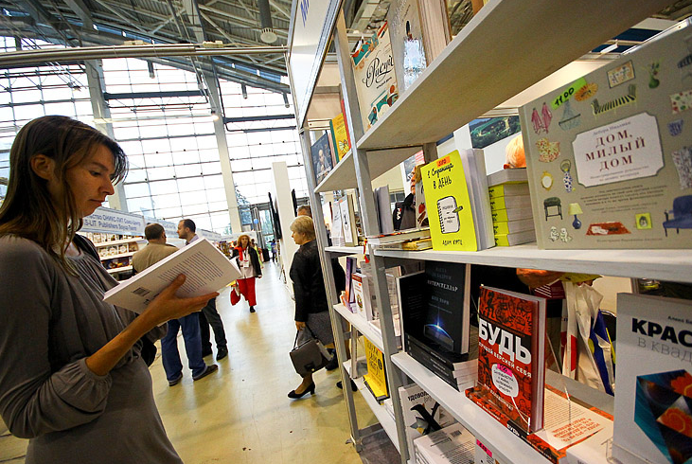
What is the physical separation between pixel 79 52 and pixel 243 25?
10.8 meters

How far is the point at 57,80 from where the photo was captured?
39.1 feet

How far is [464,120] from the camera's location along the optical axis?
115 cm

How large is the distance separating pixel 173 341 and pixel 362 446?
8.11 ft

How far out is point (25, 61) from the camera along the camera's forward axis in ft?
8.42

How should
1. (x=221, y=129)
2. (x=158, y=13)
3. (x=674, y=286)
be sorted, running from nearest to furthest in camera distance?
(x=674, y=286) < (x=158, y=13) < (x=221, y=129)

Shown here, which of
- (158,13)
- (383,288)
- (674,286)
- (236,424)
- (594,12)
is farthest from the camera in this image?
(158,13)

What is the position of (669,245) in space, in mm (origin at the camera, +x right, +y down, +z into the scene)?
(470, 20, 444)

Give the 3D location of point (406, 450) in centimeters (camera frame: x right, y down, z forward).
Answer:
(24, 89, 121)

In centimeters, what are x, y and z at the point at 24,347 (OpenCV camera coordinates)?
(-80, 29, 72)

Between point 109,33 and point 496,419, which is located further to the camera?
point 109,33

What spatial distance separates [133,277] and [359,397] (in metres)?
2.46

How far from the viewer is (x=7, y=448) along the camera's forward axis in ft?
8.47

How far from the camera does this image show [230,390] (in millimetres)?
3114

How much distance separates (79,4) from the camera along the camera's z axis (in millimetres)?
9938

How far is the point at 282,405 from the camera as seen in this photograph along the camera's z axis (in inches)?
107

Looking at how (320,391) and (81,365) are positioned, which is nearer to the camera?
(81,365)

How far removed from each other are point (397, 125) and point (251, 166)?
16748 mm

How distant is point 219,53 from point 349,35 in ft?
4.19

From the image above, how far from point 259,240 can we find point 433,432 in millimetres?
15849

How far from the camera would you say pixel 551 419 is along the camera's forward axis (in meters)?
0.73

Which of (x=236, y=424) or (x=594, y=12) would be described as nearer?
(x=594, y=12)

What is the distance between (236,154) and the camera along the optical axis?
53.5 feet
